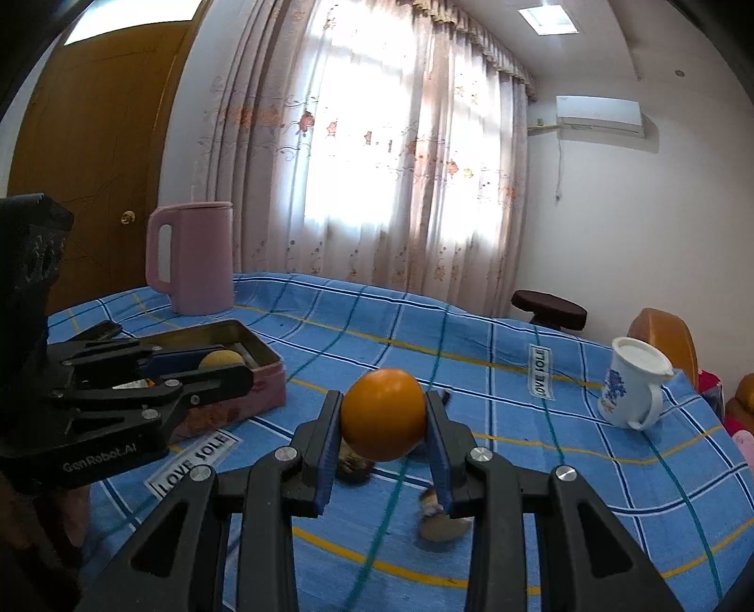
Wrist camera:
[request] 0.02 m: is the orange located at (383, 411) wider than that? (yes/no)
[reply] Yes
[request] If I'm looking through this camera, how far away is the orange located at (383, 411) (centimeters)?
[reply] I'd estimate 10.0 cm.
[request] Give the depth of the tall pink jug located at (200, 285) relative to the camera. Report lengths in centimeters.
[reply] 46.2 cm or so.
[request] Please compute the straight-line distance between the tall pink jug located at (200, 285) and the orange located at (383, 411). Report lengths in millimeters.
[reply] Just about 504 mm.
